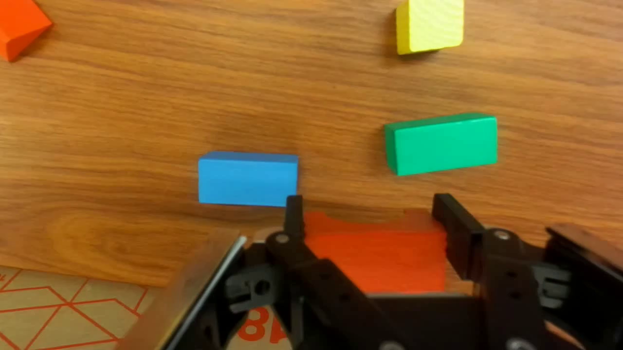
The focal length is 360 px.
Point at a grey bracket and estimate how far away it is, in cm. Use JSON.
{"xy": [241, 293], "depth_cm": 11.4}
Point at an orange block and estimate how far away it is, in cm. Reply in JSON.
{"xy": [382, 260], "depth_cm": 15.0}
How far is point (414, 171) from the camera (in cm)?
21.8
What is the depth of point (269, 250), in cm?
11.7
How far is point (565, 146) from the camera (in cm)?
24.2
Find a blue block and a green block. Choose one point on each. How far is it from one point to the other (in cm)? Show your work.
Blue block: at (248, 180), depth ≈ 21.5 cm
Green block: at (446, 143), depth ≈ 21.4 cm
Offset across the image ≈ 12.1 cm
Depth offset = 21.5 - 21.4 = 0.1 cm
Distance = sqrt(offset across the image^2 + depth offset^2) = sqrt(12.1^2 + 0.1^2) = 12.1 cm
